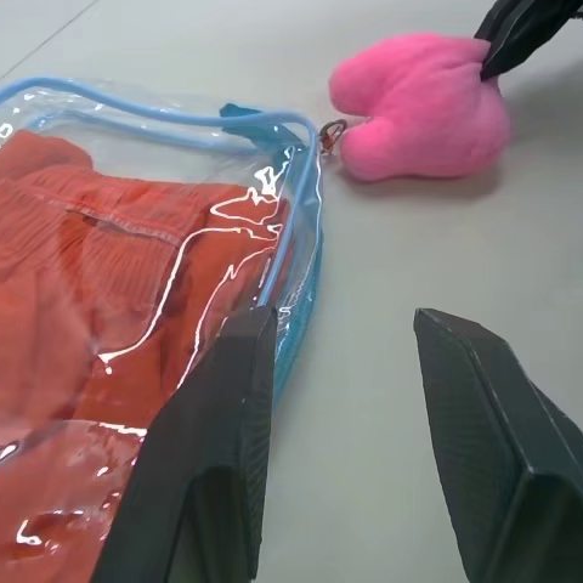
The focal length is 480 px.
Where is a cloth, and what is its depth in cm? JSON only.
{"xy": [439, 124], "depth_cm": 24.9}
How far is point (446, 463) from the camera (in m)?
0.080
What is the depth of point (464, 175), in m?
0.262
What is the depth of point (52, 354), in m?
0.182
